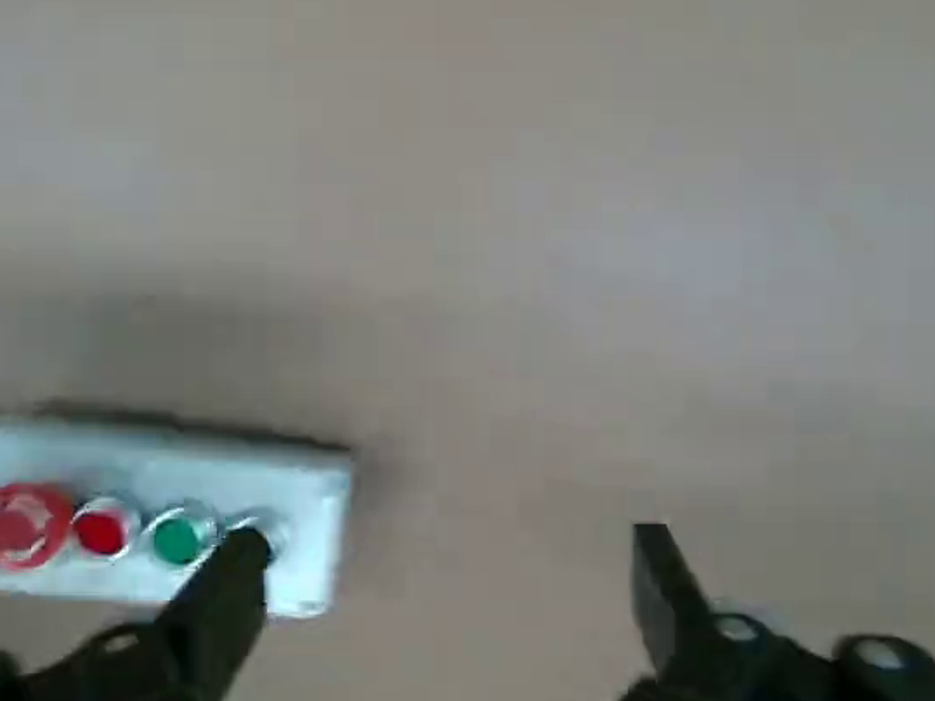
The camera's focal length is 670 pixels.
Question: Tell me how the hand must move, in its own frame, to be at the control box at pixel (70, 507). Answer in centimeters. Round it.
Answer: left by 18cm, down by 6cm, forward by 14cm

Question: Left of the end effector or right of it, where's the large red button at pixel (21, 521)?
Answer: left

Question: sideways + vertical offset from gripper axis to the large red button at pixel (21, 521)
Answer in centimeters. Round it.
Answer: left by 19cm, down by 6cm

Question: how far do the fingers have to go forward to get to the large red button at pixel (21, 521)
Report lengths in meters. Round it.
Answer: about 0.12m

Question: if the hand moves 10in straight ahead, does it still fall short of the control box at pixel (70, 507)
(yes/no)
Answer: no

